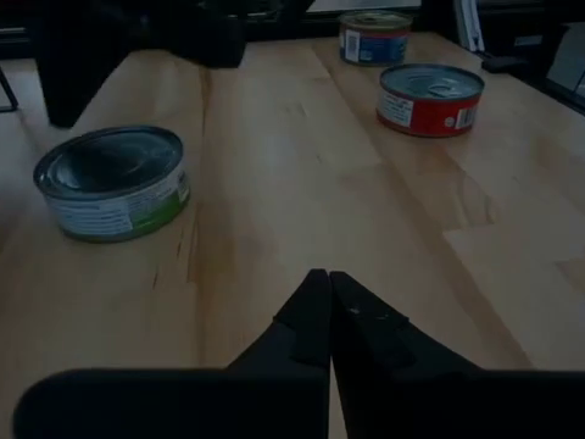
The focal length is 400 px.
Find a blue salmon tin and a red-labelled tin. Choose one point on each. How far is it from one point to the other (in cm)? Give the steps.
Blue salmon tin: at (373, 29), depth ≈ 42.8 cm
Red-labelled tin: at (430, 92), depth ≈ 30.3 cm
Gap in the image plane ≈ 11.1 cm
Depth gap = 42.8 - 30.3 = 12.5 cm
Straight-line distance = √(gap in the image plane² + depth gap²) = √(11.1² + 12.5²) = 16.7 cm
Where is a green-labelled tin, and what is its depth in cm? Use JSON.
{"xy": [110, 178], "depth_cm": 21.8}
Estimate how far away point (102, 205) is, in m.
0.208
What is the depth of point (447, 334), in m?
0.171
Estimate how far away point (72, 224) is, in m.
0.217
